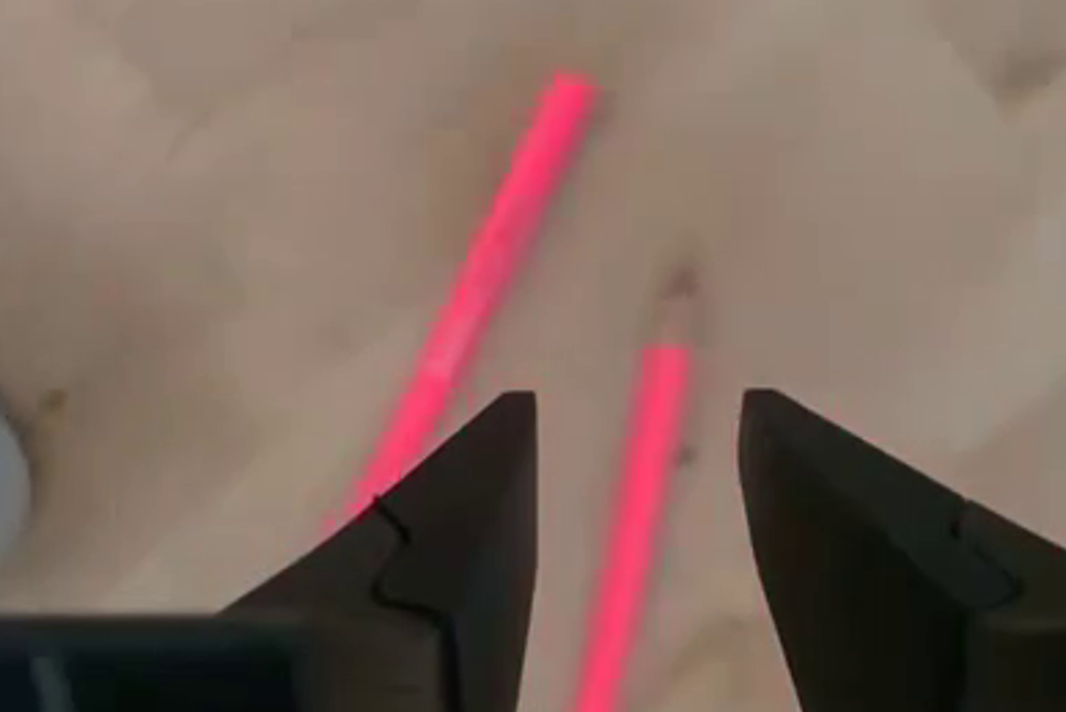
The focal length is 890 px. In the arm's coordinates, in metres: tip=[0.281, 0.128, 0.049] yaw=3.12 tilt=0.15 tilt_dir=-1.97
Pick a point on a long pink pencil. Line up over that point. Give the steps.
Long pink pencil: pixel (564, 108)
Going straight down, the gripper lands at: (600, 322)
Error right in the image ≈ -0.007 m
Error up in the image ≈ 0.039 m
Image right, in the arm's axes = (cos(yaw), sin(yaw)) = (cos(3.12), sin(3.12)) = (-1.000, 0.022)
Image up, in the arm's axes = (-sin(yaw), cos(yaw)) = (-0.022, -1.000)
Move = error right × image right + error up × image up = -0.007 × (-1.000, 0.022) + 0.039 × (-0.022, -1.000) = (0.006, -0.039) m
Target = tip + move = (0.281, 0.128) + (0.006, -0.039) = (0.287, 0.089) m
Distance to move = √(0.006² + (-0.039)²) = 0.039 m
Lined up already (within 0.02 m)? 0.039 ≥ 0.02, so no
